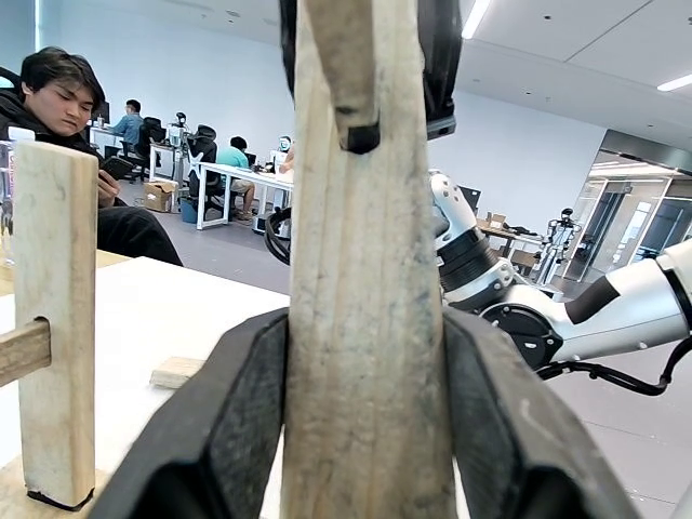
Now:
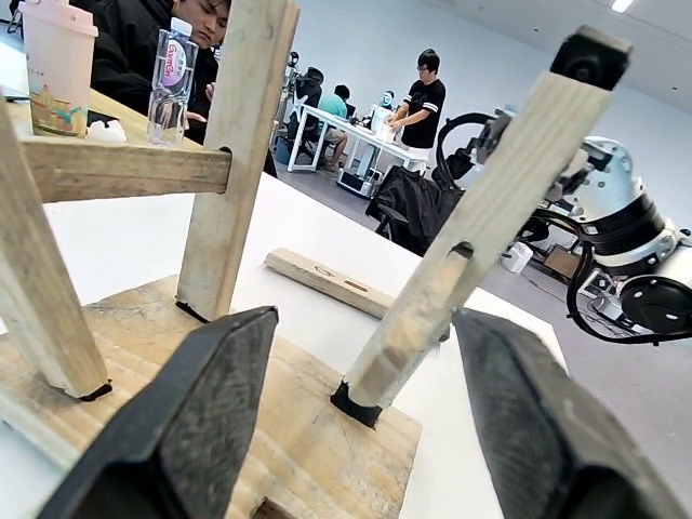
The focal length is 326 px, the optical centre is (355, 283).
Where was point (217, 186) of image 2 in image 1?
[38, 363]
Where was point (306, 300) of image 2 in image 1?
hidden
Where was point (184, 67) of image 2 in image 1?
hidden
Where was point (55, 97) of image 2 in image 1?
out of view
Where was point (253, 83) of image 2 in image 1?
[56, 246]
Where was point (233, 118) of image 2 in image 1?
[41, 284]
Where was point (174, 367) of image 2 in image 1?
on the gripper
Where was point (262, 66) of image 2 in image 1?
[61, 228]
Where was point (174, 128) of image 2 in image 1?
hidden
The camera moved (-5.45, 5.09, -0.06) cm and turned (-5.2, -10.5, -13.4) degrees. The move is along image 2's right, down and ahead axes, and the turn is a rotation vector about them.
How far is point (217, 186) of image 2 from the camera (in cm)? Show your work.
In image 1: (38, 363)
Lens distortion: small
Corrected for the turn = (38, 363) rotated by (5.2, 10.5, 13.4) degrees = (134, 266)
Shift in x = 134 - 217 = -83 px
Pixels from centre = 134 - 355 = -221 px
Depth = (focal length * move right - pixels from centre * move ahead) / shift = (326 * (-5.45) - (-221) * (-0.06)) / (-83) = (-1776.7 - 13.26) / (-83) = -1789.96 / (-83) = 21.6 cm
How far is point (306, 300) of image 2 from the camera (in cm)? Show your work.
In image 1: hidden, so can't triangulate
Depth: about 36.7 cm
